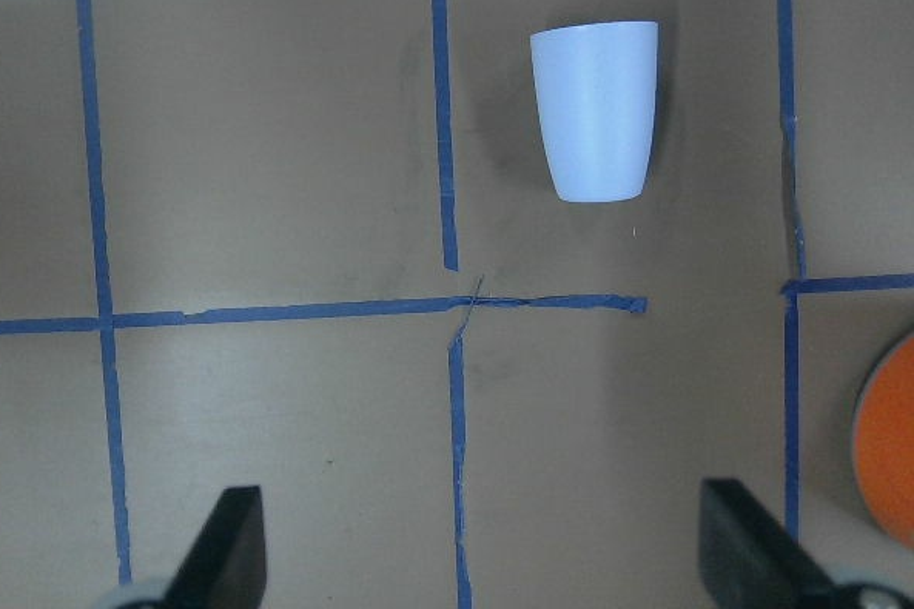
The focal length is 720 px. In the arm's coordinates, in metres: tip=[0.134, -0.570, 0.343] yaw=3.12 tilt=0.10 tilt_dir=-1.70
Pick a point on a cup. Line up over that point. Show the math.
Cup: at (597, 68)
Where the gripper would land: (441, 322)
Error right in the picture ≈ 0.095 m
Error up in the picture ≈ 0.158 m
Picture right, in the arm's axes = (cos(yaw), sin(yaw)) = (cos(3.12), sin(3.12)) = (-1.000, 0.022)
Picture up, in the arm's axes = (-sin(yaw), cos(yaw)) = (-0.022, -1.000)
Move = error right × picture right + error up × picture up = 0.095 × (-1.000, 0.022) + 0.158 × (-0.022, -1.000) = (-0.098, -0.156) m
Goal = tip + move = (0.134, -0.570) + (-0.098, -0.156) = (0.036, -0.726) m
Length of the move = √((-0.098)² + (-0.156)²) = 0.184 m
Lined up before the move (within 0.02 m)? 0.184 ≥ 0.02, so no
